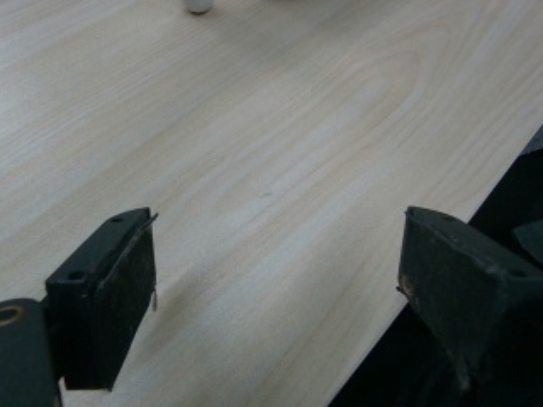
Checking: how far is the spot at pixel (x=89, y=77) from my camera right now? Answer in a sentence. From where the picture was taken, the spot at pixel (x=89, y=77) is about 6 in away.
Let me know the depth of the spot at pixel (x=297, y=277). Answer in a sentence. Seen from the camera, the spot at pixel (x=297, y=277) lies at a depth of 5 in.
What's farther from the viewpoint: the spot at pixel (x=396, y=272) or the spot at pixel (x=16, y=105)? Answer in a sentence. Given the spot at pixel (x=396, y=272) and the spot at pixel (x=16, y=105), the farther one from the lens is the spot at pixel (x=16, y=105).
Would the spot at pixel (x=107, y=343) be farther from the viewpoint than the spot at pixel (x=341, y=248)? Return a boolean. False
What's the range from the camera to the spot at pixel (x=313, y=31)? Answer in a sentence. From where the picture was taken, the spot at pixel (x=313, y=31) is about 7 in away.
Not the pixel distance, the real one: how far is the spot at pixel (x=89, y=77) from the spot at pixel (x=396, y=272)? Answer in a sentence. From the spot at pixel (x=89, y=77) to the spot at pixel (x=396, y=272) it is 6 in.
